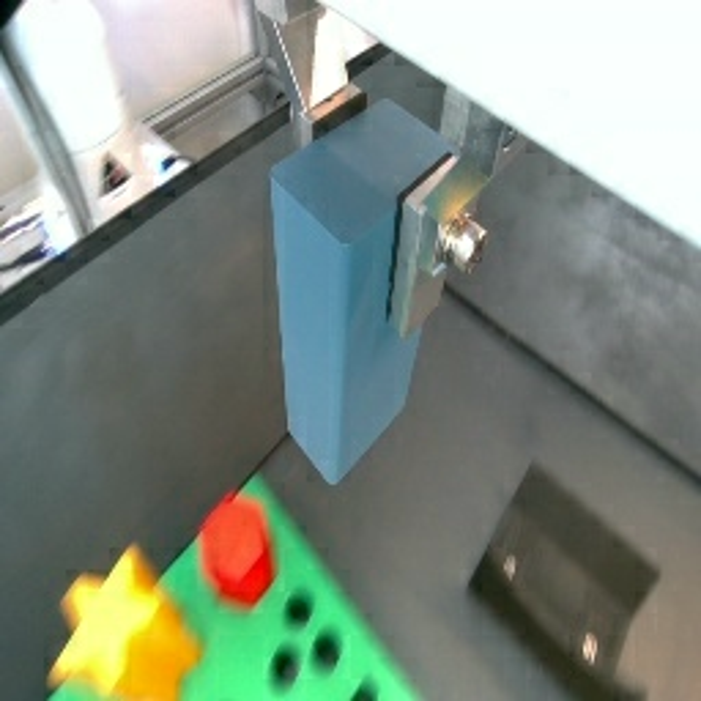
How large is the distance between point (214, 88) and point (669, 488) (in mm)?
894

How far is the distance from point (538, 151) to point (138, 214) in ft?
1.468

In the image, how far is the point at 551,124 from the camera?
68mm

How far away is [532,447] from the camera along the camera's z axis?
0.458 metres

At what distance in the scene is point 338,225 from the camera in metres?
0.114

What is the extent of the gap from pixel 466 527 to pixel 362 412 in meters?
0.293

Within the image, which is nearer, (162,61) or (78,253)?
(78,253)

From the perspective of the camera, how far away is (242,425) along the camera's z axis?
43.3 cm

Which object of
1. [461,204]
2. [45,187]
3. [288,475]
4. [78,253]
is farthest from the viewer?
[45,187]

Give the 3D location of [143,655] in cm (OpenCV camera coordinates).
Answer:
(-11.8, 13.5, 25.3)

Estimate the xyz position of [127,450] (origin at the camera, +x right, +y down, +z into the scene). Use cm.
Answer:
(-18.9, 6.4, 37.5)

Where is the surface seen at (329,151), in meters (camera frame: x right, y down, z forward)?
(-0.004, -0.046, 0.130)

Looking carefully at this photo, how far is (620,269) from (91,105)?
58.9 centimetres

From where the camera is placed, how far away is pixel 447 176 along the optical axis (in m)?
0.115

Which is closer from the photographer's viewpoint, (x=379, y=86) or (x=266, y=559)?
(x=266, y=559)

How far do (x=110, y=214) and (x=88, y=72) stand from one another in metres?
0.116

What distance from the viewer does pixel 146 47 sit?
82.4 cm

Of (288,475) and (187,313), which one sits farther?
(288,475)

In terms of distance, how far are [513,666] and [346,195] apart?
363 millimetres

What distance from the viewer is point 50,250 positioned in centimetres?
53.5

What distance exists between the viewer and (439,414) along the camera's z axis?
1.572 feet

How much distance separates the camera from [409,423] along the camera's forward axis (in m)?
0.474

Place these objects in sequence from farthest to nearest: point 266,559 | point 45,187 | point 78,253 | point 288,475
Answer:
1. point 45,187
2. point 288,475
3. point 78,253
4. point 266,559
